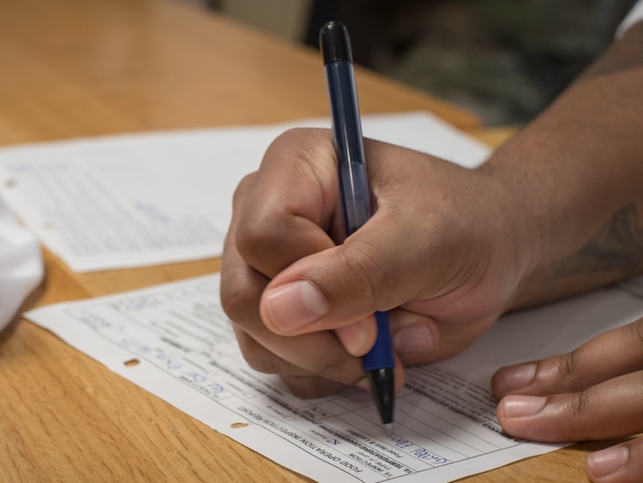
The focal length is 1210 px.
(1) Report the depth value at the blue ballpoint pen. [inches]
Solution: around 16.0 inches
(2) Please estimate how far the surface at 375,280 lies from the blue ballpoint pen at 357,193. [inches]
Solution: around 1.4 inches
(3) Report the depth value at the surface at 185,254. [inches]
Solution: around 21.5 inches
